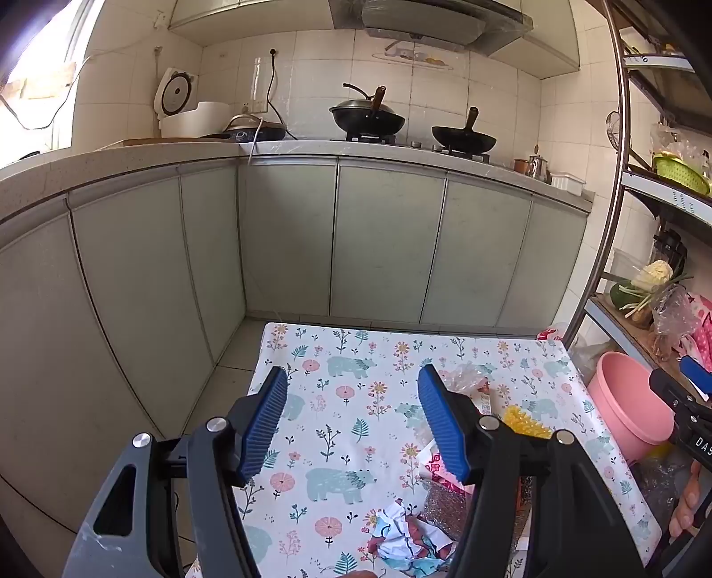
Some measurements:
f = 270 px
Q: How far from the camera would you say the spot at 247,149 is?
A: 32.2 inches
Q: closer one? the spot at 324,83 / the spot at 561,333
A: the spot at 561,333
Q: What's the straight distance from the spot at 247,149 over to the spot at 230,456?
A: 40.2 inches
